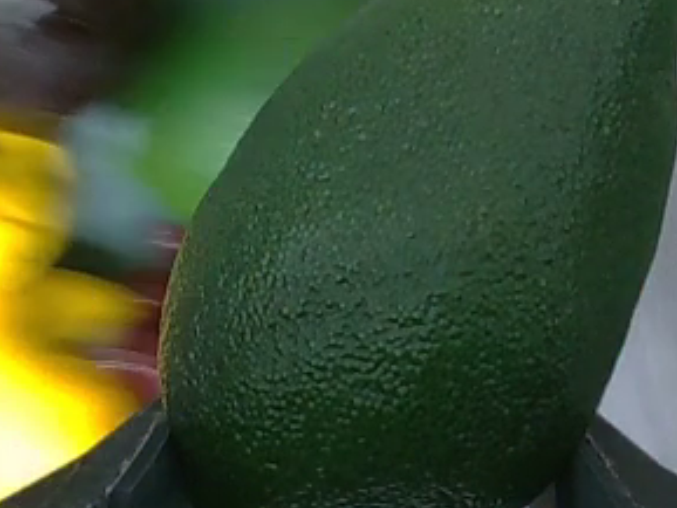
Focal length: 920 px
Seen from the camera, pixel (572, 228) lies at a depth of 0.098 meters.
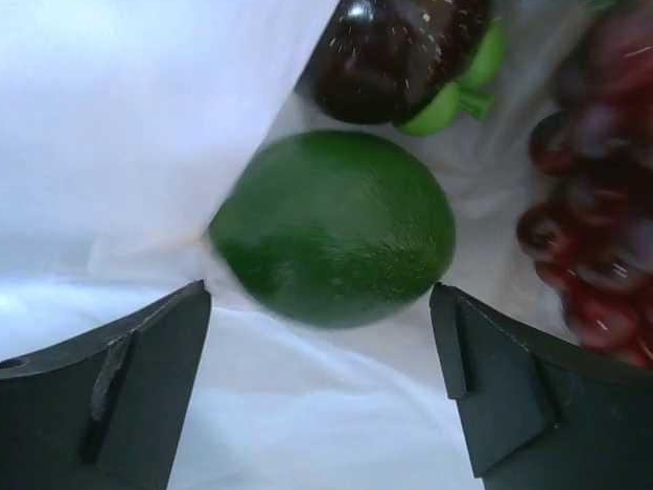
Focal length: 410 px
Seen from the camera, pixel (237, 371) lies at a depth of 0.227 meters.
